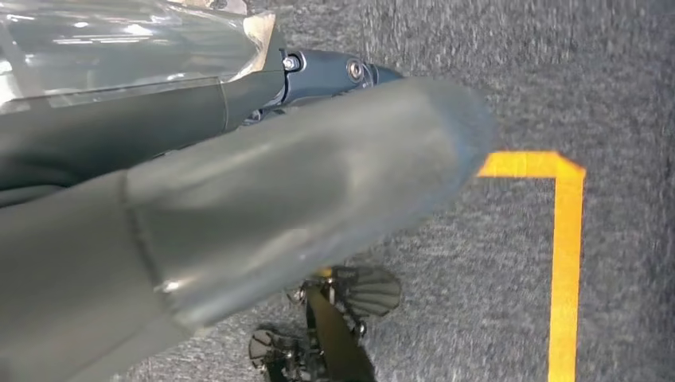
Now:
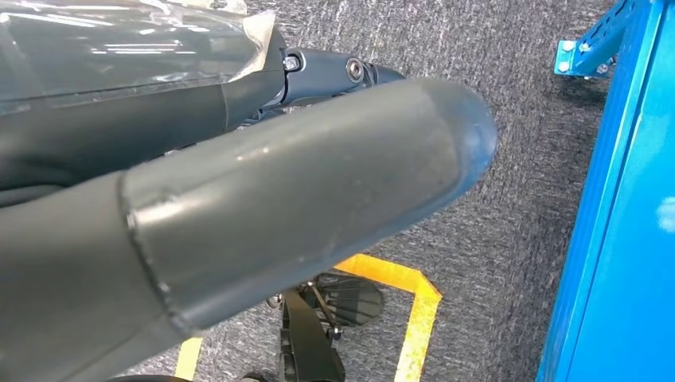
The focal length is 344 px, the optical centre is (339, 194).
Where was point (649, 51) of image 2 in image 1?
out of view
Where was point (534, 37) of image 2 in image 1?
out of view
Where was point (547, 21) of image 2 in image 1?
out of view
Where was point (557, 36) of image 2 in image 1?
out of view
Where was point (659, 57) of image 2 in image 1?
out of view
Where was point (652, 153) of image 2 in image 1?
out of view
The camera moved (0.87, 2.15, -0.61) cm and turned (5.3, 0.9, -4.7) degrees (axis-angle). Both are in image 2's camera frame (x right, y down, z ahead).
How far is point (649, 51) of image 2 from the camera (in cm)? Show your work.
Same point in image 1: out of view, so can't triangulate
Depth ≈ 26.9 cm
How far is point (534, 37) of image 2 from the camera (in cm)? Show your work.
Same point in image 1: out of view, so can't triangulate
Depth ≈ 46.0 cm
